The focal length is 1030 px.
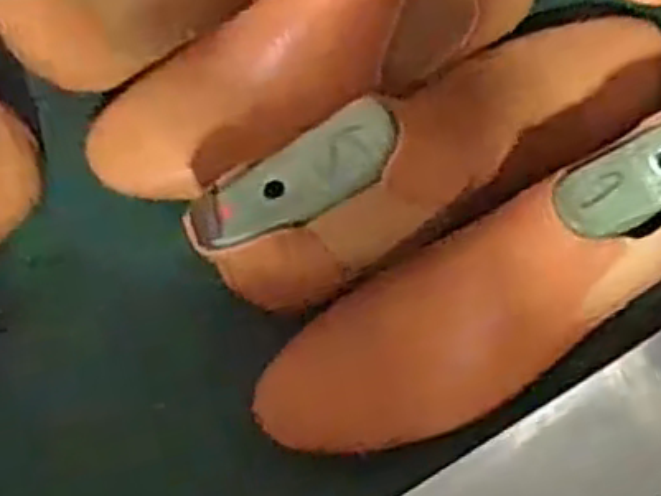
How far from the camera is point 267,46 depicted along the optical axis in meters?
0.611

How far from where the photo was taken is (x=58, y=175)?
0.735 metres

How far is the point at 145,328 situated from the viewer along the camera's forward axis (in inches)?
29.68

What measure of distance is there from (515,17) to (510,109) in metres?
0.079

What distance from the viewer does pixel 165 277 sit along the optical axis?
759 mm

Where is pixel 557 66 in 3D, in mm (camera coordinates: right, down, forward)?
(133, -106, 593)

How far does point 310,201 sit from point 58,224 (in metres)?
0.268

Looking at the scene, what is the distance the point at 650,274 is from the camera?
566mm

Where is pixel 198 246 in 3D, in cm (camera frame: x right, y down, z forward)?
(-6.3, 0.0, 53.4)

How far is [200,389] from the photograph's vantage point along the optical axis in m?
0.760

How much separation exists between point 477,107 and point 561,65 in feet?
0.206

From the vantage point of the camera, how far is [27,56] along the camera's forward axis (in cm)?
65.3

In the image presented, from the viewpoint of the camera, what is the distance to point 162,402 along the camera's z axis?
0.750m

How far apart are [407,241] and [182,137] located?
159 mm

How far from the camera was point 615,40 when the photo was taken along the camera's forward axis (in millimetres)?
605

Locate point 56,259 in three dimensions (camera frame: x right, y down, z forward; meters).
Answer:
(-0.178, 0.008, 0.736)
